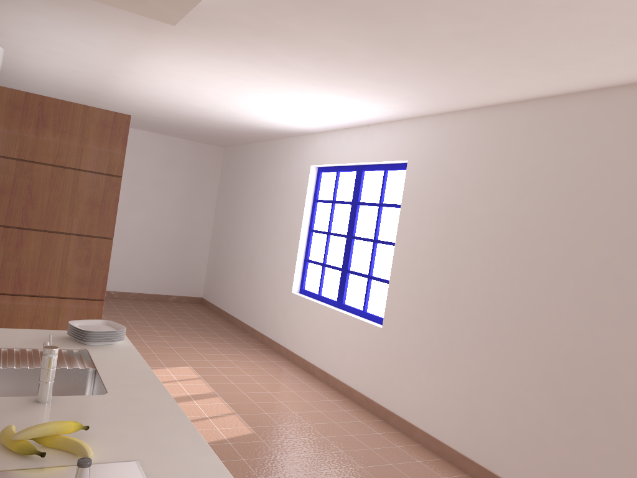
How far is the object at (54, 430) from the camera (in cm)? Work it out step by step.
Opposite edges: (11, 437), (88, 426)
Physical span ≈ 20.4 cm
Apparent span = √((88 − 11)² + (437 − 426)²) = 78 px
Focal length ≈ 550 px
Distance = focal length × physical span / apparent span = 550 × 20.4 / 78 = 143.8 cm
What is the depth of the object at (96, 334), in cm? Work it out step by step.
Opposite edges: (67, 331), (125, 335)
Physical span ≈ 26.7 cm
Apparent span = √((125 − 67)² + (335 − 331)²) = 58 px
Distance = focal length × physical span / apparent span = 550 × 26.7 / 58 = 253.2 cm
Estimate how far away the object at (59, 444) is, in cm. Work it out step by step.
Opposite edges: (33, 438), (92, 456)
Physical span ≈ 16.0 cm
Apparent span = √((92 − 33)² + (456 − 438)²) = 62 px
Distance = focal length × physical span / apparent span = 550 × 16.0 / 62 = 141.9 cm
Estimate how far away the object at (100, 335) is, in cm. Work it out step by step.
Opposite edges: (67, 332), (125, 336)
Physical span ≈ 26.7 cm
Apparent span = √((125 − 67)² + (336 − 332)²) = 58 px
Distance = focal length × physical span / apparent span = 550 × 26.7 / 58 = 253.2 cm
